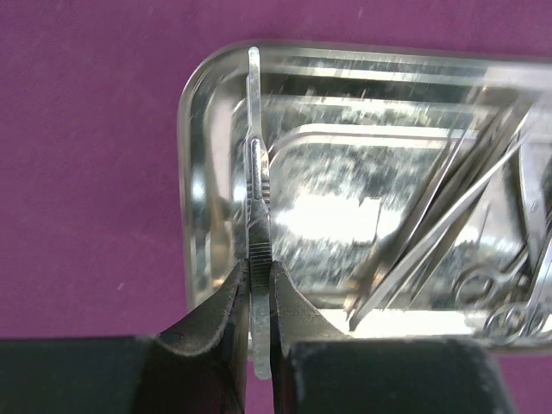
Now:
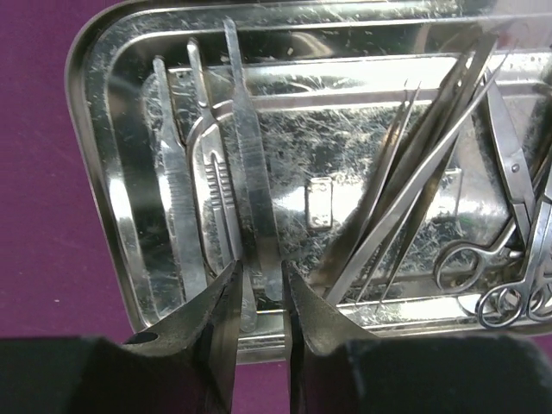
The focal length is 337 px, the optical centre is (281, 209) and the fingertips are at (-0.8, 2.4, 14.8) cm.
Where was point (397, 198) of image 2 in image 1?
[436, 224]
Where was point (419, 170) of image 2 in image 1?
[458, 202]
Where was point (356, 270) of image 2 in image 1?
[392, 283]
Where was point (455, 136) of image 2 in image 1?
[490, 177]
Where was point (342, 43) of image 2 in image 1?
[406, 94]
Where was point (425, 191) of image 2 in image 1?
[458, 220]
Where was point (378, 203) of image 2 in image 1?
[419, 226]
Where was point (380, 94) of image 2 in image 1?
[431, 138]
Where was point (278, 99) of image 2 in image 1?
[346, 132]
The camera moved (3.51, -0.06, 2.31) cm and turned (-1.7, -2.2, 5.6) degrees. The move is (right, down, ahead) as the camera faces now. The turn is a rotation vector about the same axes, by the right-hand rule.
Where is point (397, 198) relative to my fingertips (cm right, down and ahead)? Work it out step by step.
Same point in image 1: (436, 224)
Lens distortion: small
Corrected for the turn = (436, 224) rotated by (1.7, 2.2, -5.6) degrees = (452, 198)
Parallax in x = 452 − 397 = 55 px
Pixels from centre = 452 − 281 = 171 px
Depth = (focal length × move right − pixels from centre × move ahead) / parallax = (337 × 3.51 − 171 × 2.31) / 55 = (1182.87 − 395.01) / 55 = 787.86 / 55 = 14.3 cm
Right of the camera = (x − centre x) × depth / focal length = (397 − 281) × 14.3 / 337 = 4.9 cm
Down from the camera = (y − centre y) × depth / focal length = (198 − 209) × 14.3 / 337 = -0.5 cm
Offset = (right, down, depth) − fingertips = (4.9, -0.5, 14.3) − (-0.8, 2.4, 14.8) = (5.7, -2.9, -0.5) cm
Would closing now pinch that exact spot? no
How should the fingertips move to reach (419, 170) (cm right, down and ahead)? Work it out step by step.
Same point in image 1: (458, 202)
Lens distortion: small
Corrected for the turn = (458, 202) rotated by (1.7, 2.2, -5.6) degrees = (473, 173)
Parallax in x = 473 − 419 = 54 px
Pixels from centre = 473 − 281 = 192 px
Depth = (focal length × move right − pixels from centre × move ahead) / parallax = (337 × 3.51 − 192 × 2.31) / 54 = (1182.87 − 443.52) / 54 = 739.35 / 54 = 13.7 cm
Right of the camera = (x − centre x) × depth / focal length = (419 − 281) × 13.7 / 337 = 5.6 cm
Down from the camera = (y − centre y) × depth / focal length = (170 − 209) × 13.7 / 337 = -1.6 cm
Offset = (right, down, depth) − fingertips = (5.6, -1.6, 13.7) − (-0.8, 2.4, 14.8) = (6.4, -4.0, -1.1) cm
Would closing now pinch that exact spot? no
